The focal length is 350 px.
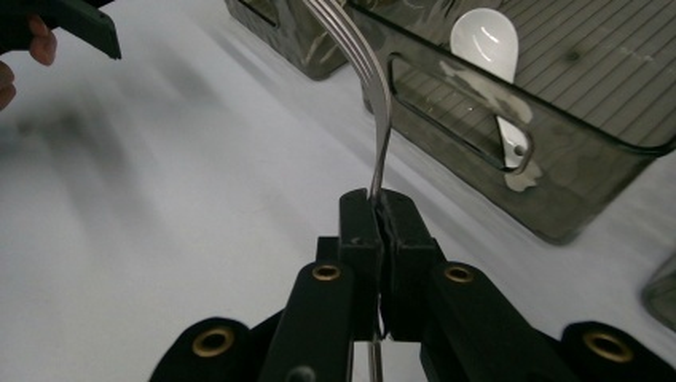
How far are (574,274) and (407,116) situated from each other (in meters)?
0.116

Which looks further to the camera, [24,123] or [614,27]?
[24,123]

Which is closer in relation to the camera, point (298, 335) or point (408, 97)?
point (298, 335)

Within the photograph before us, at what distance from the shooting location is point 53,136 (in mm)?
281

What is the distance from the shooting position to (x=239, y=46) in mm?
305

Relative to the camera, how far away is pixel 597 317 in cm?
15.2

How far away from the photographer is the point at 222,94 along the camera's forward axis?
275 millimetres

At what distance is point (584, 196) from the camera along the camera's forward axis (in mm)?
136

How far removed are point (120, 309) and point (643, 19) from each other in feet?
1.272

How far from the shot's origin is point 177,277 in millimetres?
196

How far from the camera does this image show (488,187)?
18.1cm

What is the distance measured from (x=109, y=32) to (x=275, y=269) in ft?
0.551

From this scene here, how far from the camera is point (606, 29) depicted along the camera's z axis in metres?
0.244

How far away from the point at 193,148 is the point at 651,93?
0.298m

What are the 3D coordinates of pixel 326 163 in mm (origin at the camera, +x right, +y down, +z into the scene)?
(-7, -18, 221)

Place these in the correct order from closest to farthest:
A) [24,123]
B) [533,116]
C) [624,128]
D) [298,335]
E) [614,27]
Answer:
1. [298,335]
2. [533,116]
3. [624,128]
4. [614,27]
5. [24,123]

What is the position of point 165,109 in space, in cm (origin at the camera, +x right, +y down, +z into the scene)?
(-13.8, -6.6, 27.7)

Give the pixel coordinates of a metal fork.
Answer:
[375, 96]
